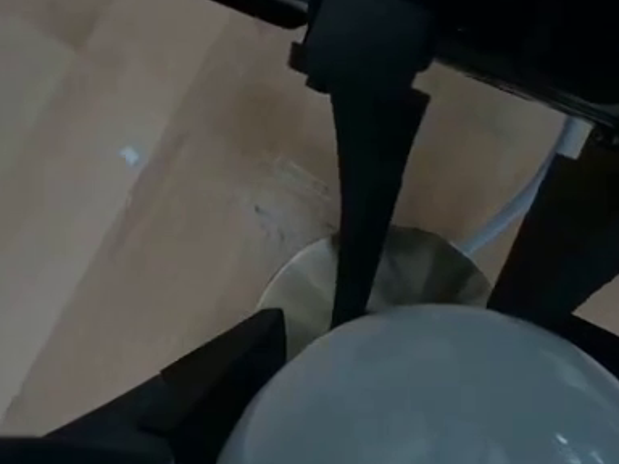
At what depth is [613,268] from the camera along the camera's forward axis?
116 mm

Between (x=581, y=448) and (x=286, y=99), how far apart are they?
174mm

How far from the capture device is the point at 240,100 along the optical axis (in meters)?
0.208

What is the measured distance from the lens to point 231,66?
0.209 meters

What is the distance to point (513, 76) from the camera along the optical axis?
108 millimetres

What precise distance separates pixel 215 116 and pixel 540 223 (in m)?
0.129

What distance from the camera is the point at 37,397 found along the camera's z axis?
7.74 inches

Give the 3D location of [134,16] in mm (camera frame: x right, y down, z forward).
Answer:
(-67, -83, 211)

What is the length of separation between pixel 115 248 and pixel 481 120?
5.91 inches

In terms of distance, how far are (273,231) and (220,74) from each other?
2.54 inches

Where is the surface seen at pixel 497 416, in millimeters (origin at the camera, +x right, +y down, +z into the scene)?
(22, 22, 60)

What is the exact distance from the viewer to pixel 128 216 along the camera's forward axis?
203 mm

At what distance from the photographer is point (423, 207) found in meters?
0.204

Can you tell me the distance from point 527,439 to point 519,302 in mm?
76

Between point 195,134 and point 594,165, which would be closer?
point 594,165

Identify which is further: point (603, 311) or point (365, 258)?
point (603, 311)

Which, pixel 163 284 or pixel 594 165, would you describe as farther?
pixel 163 284

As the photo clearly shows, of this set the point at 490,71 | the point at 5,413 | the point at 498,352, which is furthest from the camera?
the point at 5,413

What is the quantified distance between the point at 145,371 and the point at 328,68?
0.461 feet

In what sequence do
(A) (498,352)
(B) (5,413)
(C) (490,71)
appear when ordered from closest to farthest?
(A) (498,352), (C) (490,71), (B) (5,413)

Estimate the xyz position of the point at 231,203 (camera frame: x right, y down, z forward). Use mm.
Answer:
(-29, -11, 204)

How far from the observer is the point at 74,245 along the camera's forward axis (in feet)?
0.664

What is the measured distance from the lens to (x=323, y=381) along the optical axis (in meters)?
0.067
